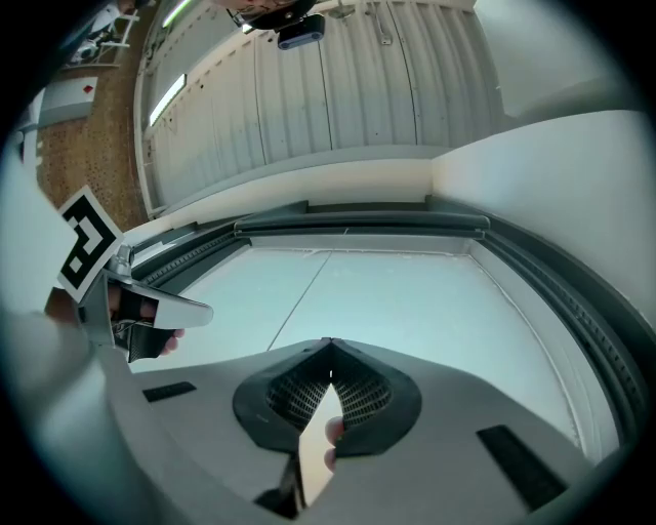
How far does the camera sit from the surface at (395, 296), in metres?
0.262 m.

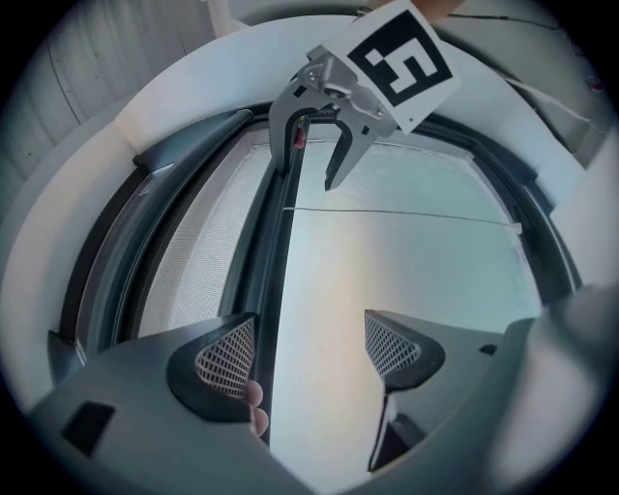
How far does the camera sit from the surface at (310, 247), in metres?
0.200 m.

